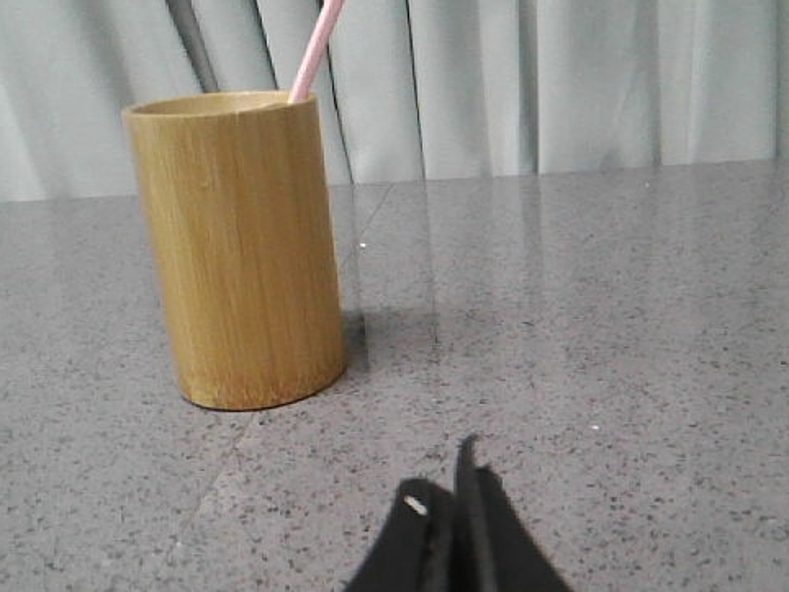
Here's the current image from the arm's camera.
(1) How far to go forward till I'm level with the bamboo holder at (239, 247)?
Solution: It's 0.223 m.
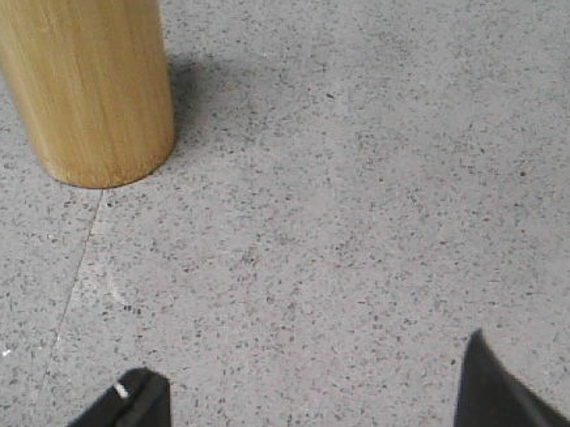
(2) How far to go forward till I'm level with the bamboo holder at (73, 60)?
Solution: It's 0.196 m.
